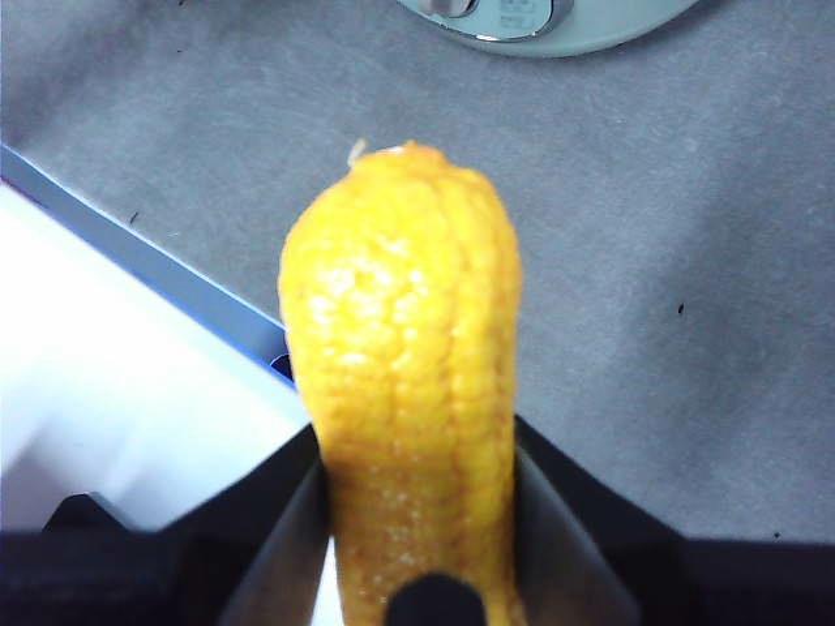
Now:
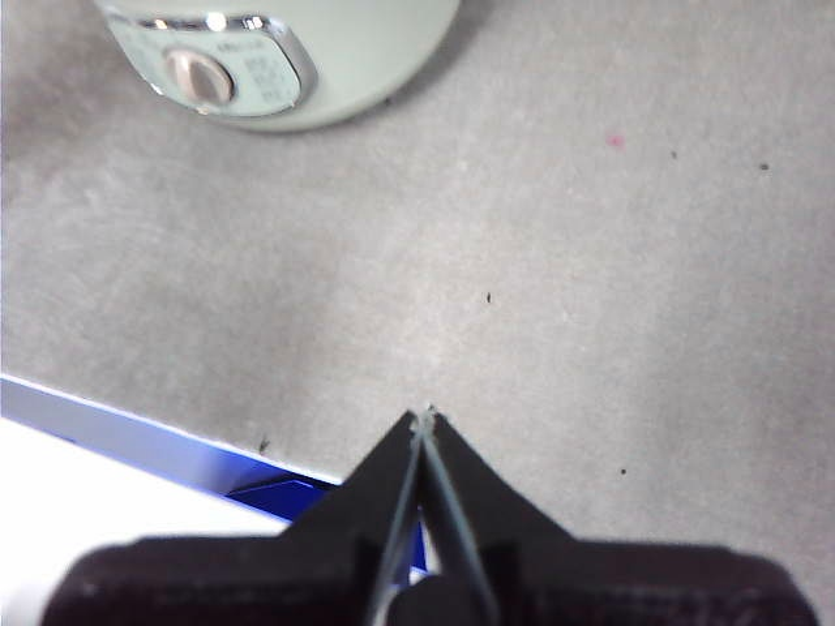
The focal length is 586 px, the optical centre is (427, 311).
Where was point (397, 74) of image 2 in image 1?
[653, 19]
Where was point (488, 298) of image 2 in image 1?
[679, 307]
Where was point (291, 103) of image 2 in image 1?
[532, 33]
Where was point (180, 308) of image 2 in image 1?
hidden
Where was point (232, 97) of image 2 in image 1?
[467, 12]
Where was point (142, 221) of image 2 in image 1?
[317, 115]
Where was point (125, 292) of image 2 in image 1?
[288, 192]
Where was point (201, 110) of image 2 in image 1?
[421, 12]
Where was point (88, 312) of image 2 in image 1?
[246, 202]
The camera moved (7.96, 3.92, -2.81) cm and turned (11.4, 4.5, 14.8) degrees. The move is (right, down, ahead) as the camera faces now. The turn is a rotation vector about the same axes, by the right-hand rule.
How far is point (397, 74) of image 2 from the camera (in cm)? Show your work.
In image 1: (653, 19)
Lens distortion: small
Corrected for the turn = (653, 19) rotated by (-11.4, -4.5, -14.8) degrees = (527, 120)
Parallax in x = 527 − 397 = 130 px
Pixels from centre = 527 − 427 = 100 px
Depth = (focal length × move right − pixels from centre × move ahead) ÷ parallax = (586 × 7.96 − 100 × (-2.81)) ÷ 130 = (4664.56 − (-281)) ÷ 130 = 4945.56 ÷ 130 = 38.0 cm
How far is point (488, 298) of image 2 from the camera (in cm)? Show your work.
In image 1: (679, 307)
Lens distortion: small
Corrected for the turn = (679, 307) rotated by (-11.4, -4.5, -14.8) degrees = (634, 364)
Parallax in x = 634 − 488 = 146 px
Pixels from centre = 634 − 427 = 207 px
Depth = (focal length × move right − pixels from centre × move ahead) ÷ parallax = (586 × 7.96 − 207 × (-2.81)) ÷ 146 = (4664.56 − (-581.67)) ÷ 146 = 5246.23 ÷ 146 = 35.9 cm
